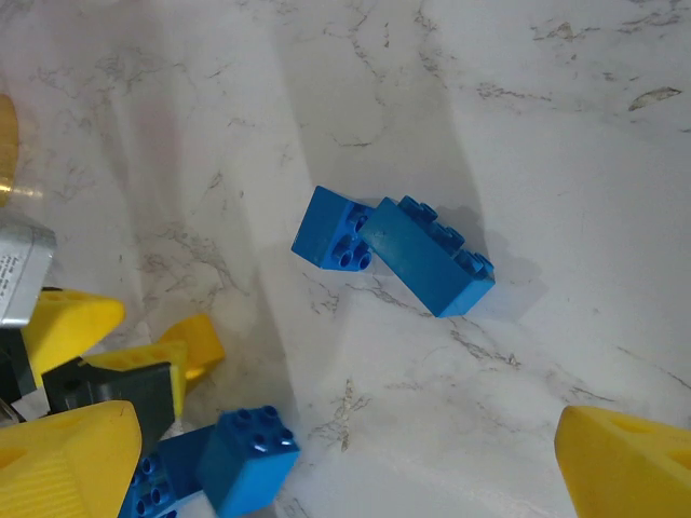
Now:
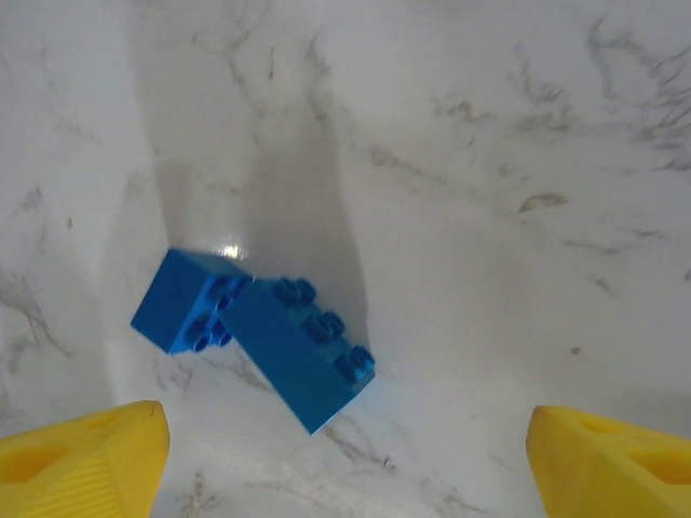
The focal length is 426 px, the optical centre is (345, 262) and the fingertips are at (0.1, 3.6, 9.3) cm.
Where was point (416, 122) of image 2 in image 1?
[518, 52]
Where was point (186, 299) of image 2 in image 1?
[330, 224]
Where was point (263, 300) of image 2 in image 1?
[391, 212]
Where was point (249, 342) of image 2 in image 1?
[383, 248]
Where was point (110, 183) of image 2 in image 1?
[269, 158]
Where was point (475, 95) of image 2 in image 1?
[574, 13]
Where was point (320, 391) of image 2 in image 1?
[445, 284]
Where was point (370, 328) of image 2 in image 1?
[488, 241]
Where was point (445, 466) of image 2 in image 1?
[569, 360]
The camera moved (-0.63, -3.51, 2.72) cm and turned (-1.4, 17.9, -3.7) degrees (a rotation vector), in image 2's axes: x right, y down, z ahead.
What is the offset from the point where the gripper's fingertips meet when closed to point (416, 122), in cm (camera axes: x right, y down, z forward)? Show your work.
Match in image 1: (518, 52)
Lens distortion: small
With the camera's turn undone = (518, 52) rotated by (1.4, -17.9, 3.7) degrees = (390, 62)
Parallax in y = 62 - 122 = -60 px
Pixels from centre = 62 - 262 = -200 px
Depth = (focal length * move down - pixels from centre * move ahead) / parallax = (426 * (-3.51) - (-200) * 2.72) / (-60) = (-1495.26 - (-544)) / (-60) = -951.26 / (-60) = 15.9 cm
Right of the camera = (x - centre x) * depth / focal length = (416 - 345) * 15.9 / 426 = 2.7 cm
Down from the camera = (y - centre y) * depth / focal length = (122 - 262) * 15.9 / 426 = -5.2 cm
From the fingertips = (right, down, depth) - fingertips = (2.7, -5.2, 15.9) - (0.1, 3.6, 9.3) = (2.6, -8.8, 6.6) cm
Would the fingertips close on that exact spot? no
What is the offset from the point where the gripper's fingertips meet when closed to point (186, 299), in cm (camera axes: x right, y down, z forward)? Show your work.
Match in image 1: (330, 224)
Lens distortion: small
With the camera's turn undone = (330, 224) rotated by (1.4, -17.9, 3.7) degrees = (194, 205)
Parallax in y = 205 - 299 = -94 px
Pixels from centre = 205 - 262 = -57 px
Depth = (focal length * move down - pixels from centre * move ahead) / parallax = (426 * (-3.51) - (-57) * 2.72) / (-94) = (-1495.26 - (-155.04)) / (-94) = -1340.22 / (-94) = 14.3 cm
Right of the camera = (x - centre x) * depth / focal length = (186 - 345) * 14.3 / 426 = -5.3 cm
Down from the camera = (y - centre y) * depth / focal length = (299 - 262) * 14.3 / 426 = 1.2 cm
From the fingertips = (right, down, depth) - fingertips = (-5.3, 1.2, 14.3) - (0.1, 3.6, 9.3) = (-5.4, -2.4, 5.0) cm
Would the fingertips close on that exact spot? no
